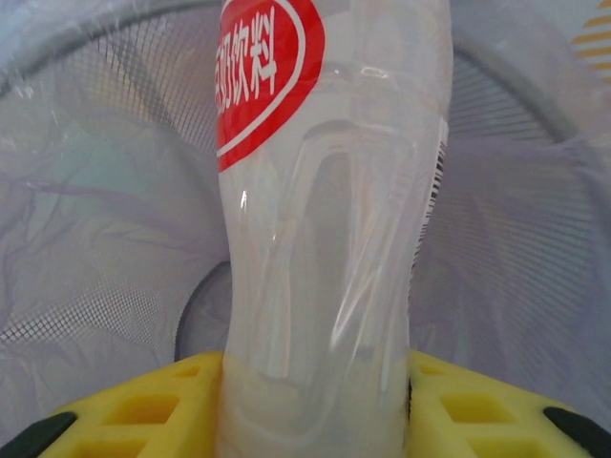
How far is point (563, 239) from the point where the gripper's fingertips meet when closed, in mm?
110

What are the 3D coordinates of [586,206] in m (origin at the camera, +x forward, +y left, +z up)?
(0.128, -0.098, 0.008)

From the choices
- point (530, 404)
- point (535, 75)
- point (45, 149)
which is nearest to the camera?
point (530, 404)

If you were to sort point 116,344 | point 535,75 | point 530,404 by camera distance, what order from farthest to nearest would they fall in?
point 116,344, point 535,75, point 530,404

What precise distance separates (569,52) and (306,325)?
0.486 feet

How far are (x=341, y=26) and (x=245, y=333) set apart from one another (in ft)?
0.19

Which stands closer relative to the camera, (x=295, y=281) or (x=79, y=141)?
(x=295, y=281)

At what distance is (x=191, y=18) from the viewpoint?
174mm

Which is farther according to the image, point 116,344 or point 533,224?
point 116,344

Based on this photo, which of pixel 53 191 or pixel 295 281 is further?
pixel 53 191

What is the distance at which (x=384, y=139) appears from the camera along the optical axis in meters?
0.07

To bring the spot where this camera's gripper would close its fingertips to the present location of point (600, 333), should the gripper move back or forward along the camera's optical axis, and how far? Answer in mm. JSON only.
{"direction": "forward", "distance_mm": 24}

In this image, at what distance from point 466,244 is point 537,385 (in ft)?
0.26

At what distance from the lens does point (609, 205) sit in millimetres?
121

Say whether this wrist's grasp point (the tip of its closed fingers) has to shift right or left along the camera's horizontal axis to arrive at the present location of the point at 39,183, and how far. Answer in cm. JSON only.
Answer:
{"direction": "left", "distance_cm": 11.9}

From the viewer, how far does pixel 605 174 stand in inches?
4.83

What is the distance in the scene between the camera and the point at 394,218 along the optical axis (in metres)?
0.07

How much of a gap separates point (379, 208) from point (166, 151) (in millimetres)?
184

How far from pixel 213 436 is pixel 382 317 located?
42mm

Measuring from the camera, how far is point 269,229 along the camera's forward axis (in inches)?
2.70

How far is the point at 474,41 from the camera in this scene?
0.15m

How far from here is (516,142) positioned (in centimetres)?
15.0

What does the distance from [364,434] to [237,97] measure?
66 millimetres

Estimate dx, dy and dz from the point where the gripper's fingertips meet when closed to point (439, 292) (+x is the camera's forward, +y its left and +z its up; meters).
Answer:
(0.157, -0.091, -0.006)

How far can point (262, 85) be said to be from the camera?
69 mm

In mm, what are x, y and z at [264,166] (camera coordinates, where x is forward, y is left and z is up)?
(69, 7, 12)

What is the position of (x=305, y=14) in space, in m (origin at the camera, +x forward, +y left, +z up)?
(0.066, -0.001, 0.038)
